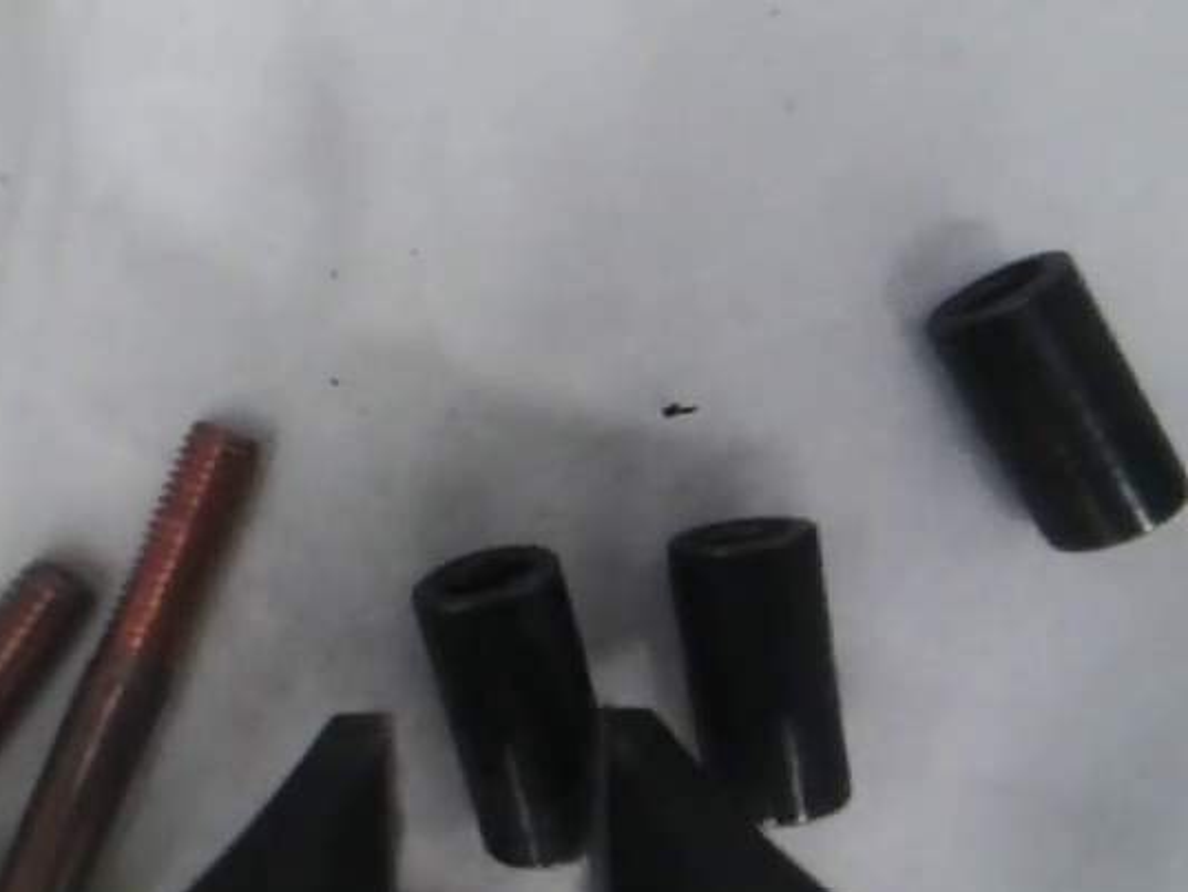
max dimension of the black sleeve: 3.8 cm
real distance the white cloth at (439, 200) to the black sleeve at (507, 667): 5.8 cm
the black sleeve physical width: 1.7 cm
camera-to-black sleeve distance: 12.4 cm
